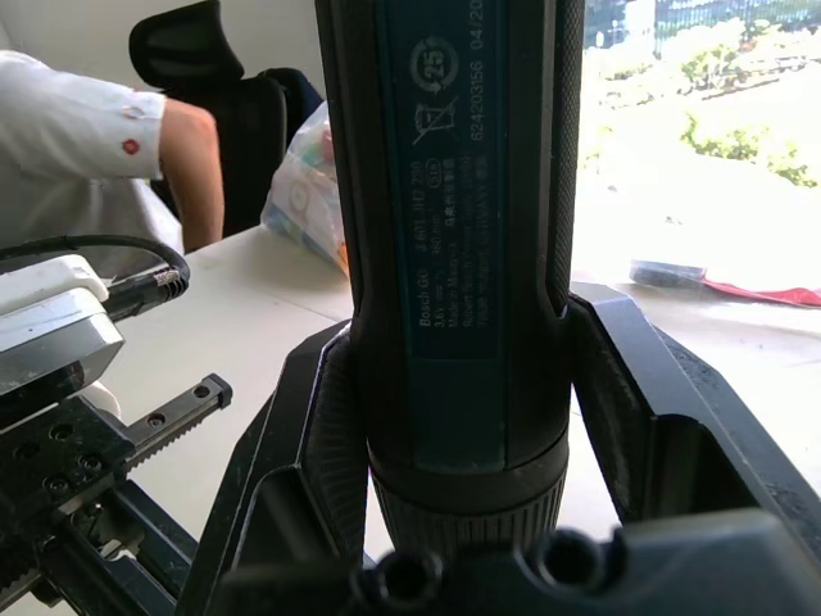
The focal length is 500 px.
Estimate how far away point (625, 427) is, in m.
0.063
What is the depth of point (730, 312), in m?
0.333
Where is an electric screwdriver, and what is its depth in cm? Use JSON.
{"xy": [454, 93], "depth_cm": 6.0}
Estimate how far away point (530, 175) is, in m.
0.064
